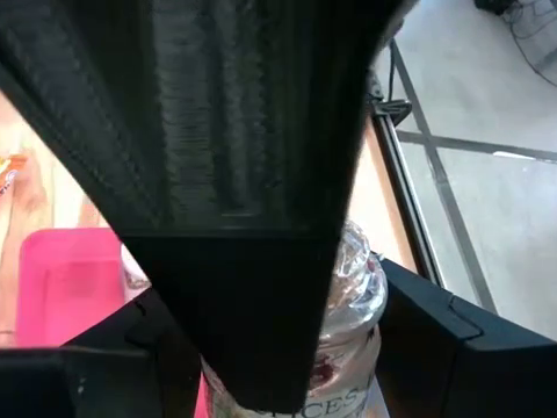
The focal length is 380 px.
How distant is the jar at pixel (347,307) from the spot at (460,27) (feet)? Leave out the unit.
=> 10.9
Along the viewing direction, how far away is the jar at pixel (347,307) (feet)? Leave out the unit.
=> 0.2
Give me the range from the camera to the spot at (295,375). [feet] Leave out the unit.
=> 0.2
